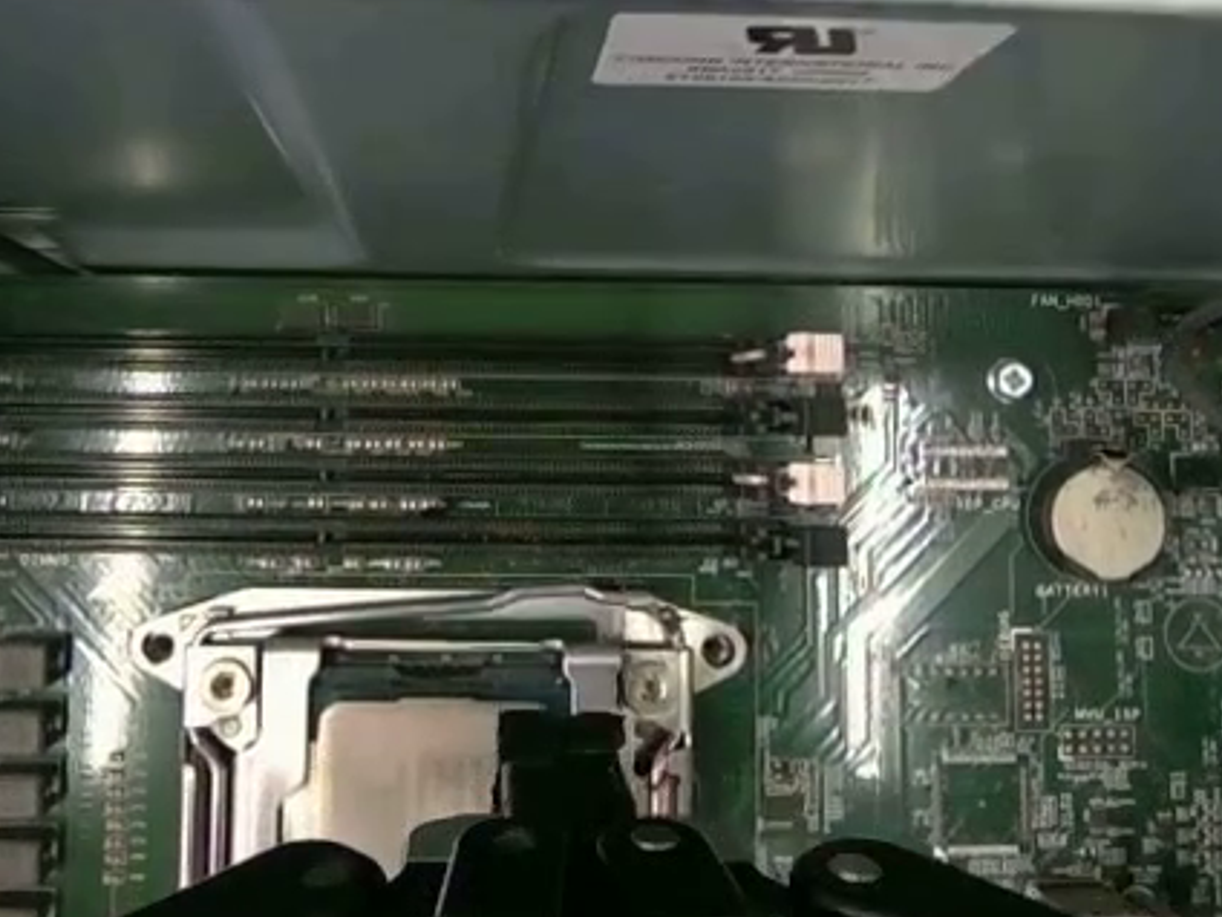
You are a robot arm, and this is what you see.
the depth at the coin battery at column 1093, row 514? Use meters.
Maybe 0.19 m.

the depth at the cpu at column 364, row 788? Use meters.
Maybe 0.18 m.

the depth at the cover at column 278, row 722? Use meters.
Maybe 0.18 m.

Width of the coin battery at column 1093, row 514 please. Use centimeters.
I'd put it at 2 cm.

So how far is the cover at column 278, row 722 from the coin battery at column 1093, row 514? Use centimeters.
Around 14 cm.

